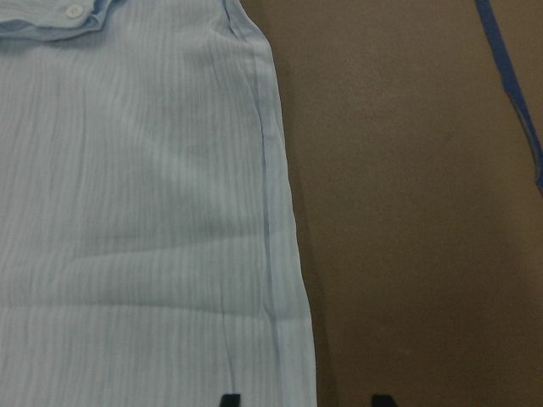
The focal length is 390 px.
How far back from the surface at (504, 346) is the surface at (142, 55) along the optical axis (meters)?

About 0.091 m

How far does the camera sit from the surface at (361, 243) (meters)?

About 0.210 m

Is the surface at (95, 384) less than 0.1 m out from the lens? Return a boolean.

False

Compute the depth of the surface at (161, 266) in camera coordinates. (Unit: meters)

About 0.214 m

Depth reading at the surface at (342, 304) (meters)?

About 0.198 m

